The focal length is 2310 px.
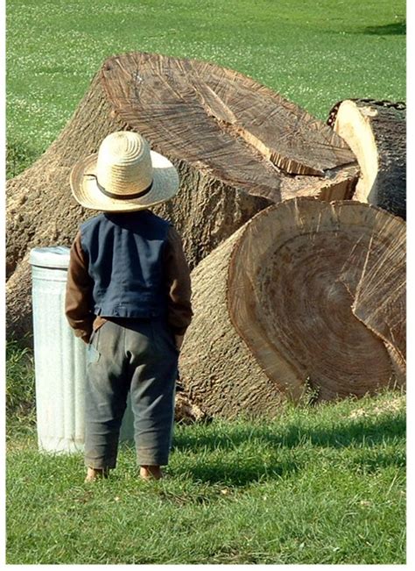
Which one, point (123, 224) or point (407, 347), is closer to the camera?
point (123, 224)

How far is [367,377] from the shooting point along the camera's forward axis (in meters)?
13.7

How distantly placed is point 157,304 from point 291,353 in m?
3.26

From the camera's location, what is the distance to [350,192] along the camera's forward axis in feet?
50.1

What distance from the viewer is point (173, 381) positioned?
10.4 metres

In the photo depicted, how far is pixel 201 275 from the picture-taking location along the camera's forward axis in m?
13.8

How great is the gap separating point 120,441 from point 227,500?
5.16ft

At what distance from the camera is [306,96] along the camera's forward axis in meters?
39.5

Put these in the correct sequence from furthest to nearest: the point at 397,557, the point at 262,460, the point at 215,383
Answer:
the point at 215,383, the point at 262,460, the point at 397,557

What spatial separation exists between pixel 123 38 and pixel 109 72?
39717 mm

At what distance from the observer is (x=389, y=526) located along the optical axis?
9.29 m

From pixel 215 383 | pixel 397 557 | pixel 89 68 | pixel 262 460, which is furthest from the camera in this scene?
pixel 89 68

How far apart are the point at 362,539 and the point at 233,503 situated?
0.98 m

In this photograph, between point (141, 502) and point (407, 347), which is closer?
point (141, 502)

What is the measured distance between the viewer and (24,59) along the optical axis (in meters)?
46.1

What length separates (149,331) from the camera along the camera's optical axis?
10109 mm

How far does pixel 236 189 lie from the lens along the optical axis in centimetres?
1406

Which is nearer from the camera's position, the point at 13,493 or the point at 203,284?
the point at 13,493

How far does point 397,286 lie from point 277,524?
15.6ft

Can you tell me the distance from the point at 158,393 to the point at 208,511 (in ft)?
2.54

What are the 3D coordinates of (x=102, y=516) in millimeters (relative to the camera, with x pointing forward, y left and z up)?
(9414, 427, -939)

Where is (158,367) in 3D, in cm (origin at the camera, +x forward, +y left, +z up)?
(1015, 22, -36)

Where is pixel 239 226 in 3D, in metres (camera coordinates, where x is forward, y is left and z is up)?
(14.34, -0.20, 0.36)
